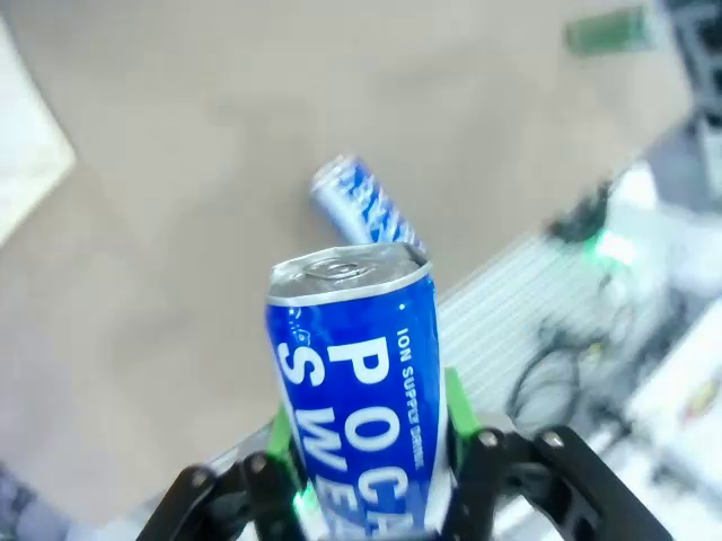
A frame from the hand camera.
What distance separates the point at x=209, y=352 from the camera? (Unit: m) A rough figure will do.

0.39 m

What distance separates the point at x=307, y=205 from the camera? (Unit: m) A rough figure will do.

0.39 m

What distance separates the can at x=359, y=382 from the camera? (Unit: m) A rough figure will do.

0.10 m

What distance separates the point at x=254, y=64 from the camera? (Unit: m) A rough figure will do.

0.34 m

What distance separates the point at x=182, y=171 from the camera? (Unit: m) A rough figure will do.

0.34 m

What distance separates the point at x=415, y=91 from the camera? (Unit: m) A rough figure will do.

0.40 m

